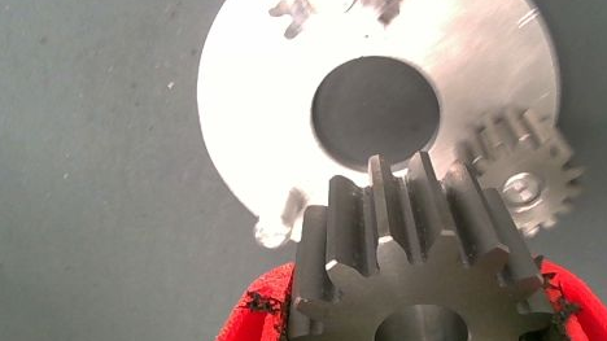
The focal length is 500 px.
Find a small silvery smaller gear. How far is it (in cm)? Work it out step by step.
Pixel: (516, 154)
Edge pixels: (486, 118), (567, 212)
Span in the image = sqrt((567 - 486)^2 + (212 - 118)^2) = 124 px
Actual span ≈ 4.3 cm
Depth = focal length * actual span / span in the image = 500 * 4.3 / 124 = 17.3 cm
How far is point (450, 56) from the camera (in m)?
0.18
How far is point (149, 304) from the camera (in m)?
0.25
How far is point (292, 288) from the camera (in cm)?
7.9
